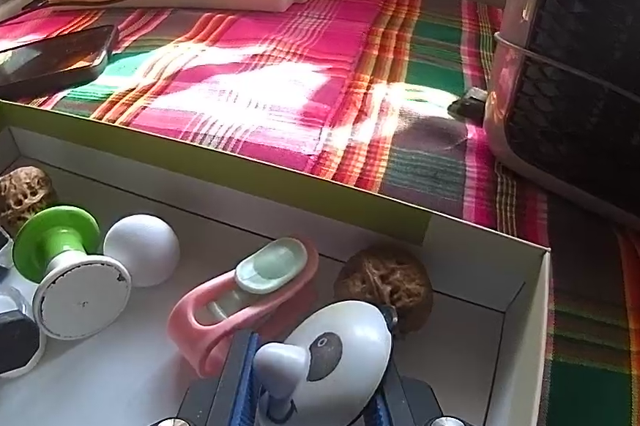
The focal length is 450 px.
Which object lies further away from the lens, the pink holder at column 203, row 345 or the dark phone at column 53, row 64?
The dark phone is more distant.
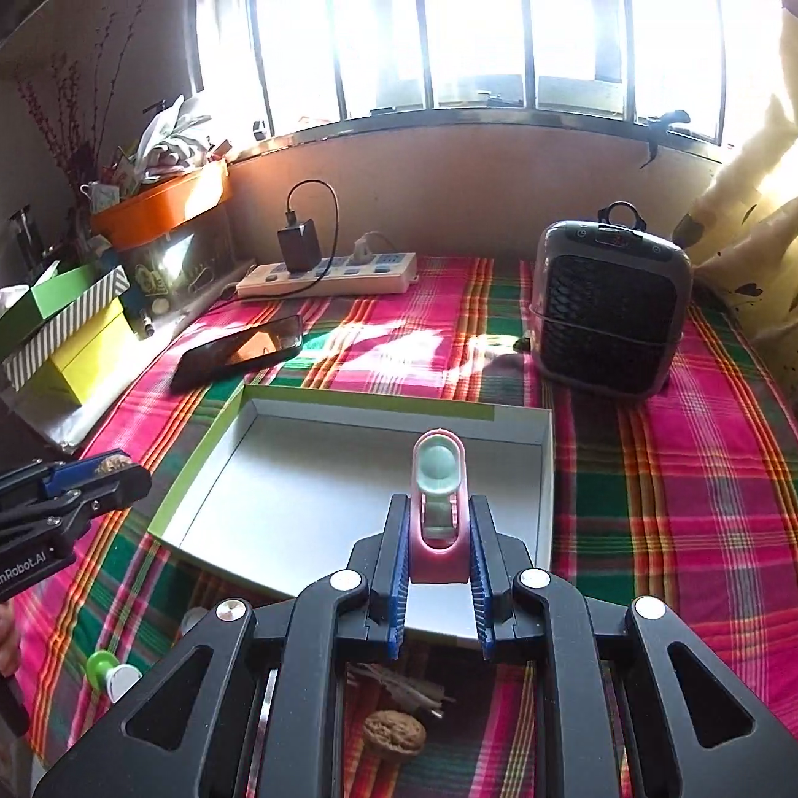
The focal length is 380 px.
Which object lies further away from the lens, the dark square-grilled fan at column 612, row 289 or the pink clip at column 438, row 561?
The dark square-grilled fan is more distant.
